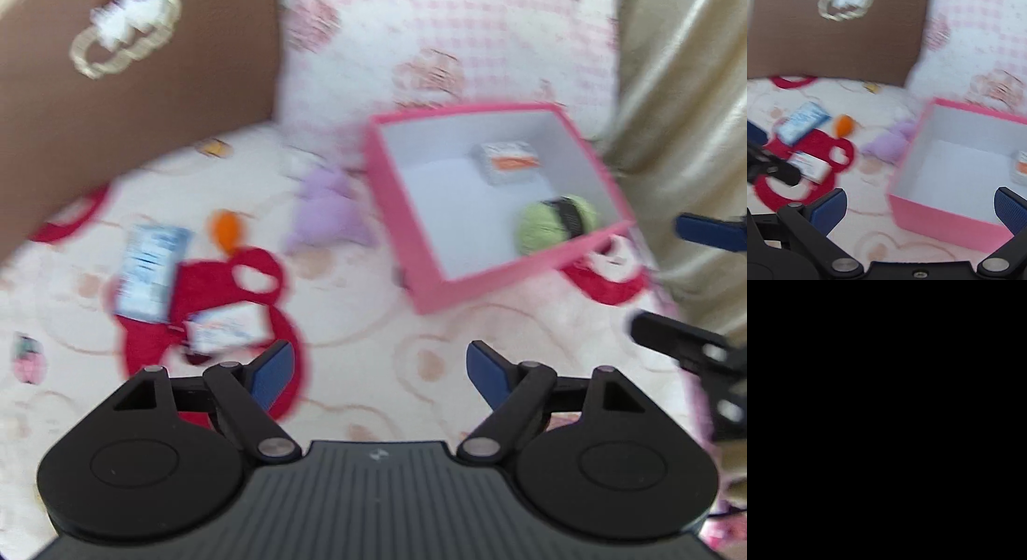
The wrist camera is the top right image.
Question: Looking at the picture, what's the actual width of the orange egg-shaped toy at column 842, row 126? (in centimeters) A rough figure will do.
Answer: 5 centimeters

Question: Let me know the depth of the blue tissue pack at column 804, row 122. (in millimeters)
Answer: 541 millimeters

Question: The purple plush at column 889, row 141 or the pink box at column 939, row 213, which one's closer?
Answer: The pink box

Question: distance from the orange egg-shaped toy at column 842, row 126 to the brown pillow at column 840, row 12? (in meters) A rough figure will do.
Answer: 0.27 meters

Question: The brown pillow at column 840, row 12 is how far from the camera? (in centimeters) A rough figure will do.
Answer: 54 centimeters

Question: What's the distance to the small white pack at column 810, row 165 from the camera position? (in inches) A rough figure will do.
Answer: 18 inches

